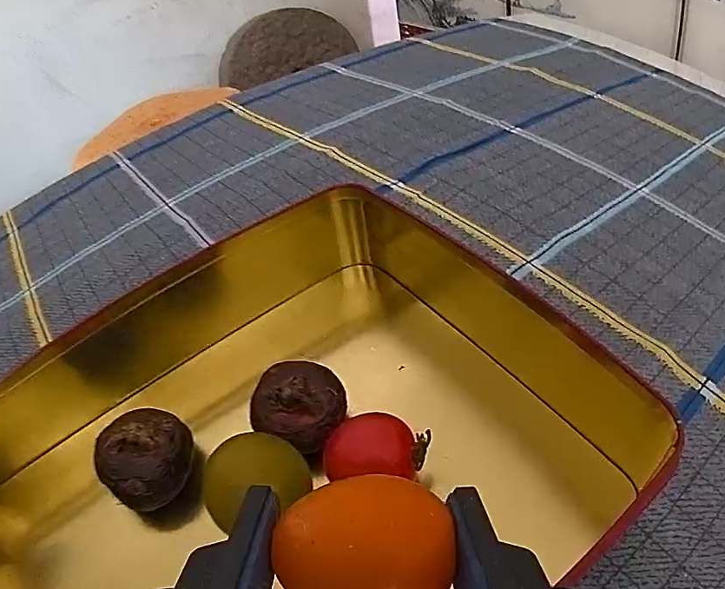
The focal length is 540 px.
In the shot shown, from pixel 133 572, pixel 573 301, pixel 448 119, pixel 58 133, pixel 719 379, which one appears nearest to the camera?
pixel 133 572

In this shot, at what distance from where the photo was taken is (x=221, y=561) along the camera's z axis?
0.085 m

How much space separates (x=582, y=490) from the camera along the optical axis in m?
0.167

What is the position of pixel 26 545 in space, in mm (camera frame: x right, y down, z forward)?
(-143, 100, 174)

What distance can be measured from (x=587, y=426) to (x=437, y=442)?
56mm

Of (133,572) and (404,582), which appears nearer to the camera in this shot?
(404,582)

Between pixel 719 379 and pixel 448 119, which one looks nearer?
pixel 719 379

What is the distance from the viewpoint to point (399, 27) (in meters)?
1.651

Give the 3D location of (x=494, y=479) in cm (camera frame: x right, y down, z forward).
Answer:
(4.7, 6.4, 17.7)

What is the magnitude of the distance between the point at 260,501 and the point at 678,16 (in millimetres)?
1182

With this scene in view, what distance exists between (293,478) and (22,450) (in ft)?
0.447

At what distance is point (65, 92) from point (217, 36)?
1.581ft

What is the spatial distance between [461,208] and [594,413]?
0.512ft

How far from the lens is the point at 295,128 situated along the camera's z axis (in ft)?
1.311

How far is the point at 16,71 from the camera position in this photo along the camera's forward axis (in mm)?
1191

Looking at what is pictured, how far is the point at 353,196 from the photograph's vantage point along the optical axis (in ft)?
0.757

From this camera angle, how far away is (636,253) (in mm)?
254

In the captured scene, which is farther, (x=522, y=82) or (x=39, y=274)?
(x=522, y=82)

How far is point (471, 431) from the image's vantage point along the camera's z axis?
19.2cm

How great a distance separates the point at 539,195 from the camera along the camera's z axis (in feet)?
0.976

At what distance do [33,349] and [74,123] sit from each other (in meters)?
1.411

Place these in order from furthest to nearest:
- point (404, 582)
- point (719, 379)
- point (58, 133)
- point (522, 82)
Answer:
point (58, 133) → point (522, 82) → point (719, 379) → point (404, 582)

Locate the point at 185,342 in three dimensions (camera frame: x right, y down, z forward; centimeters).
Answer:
(-7.9, 2.0, 22.9)
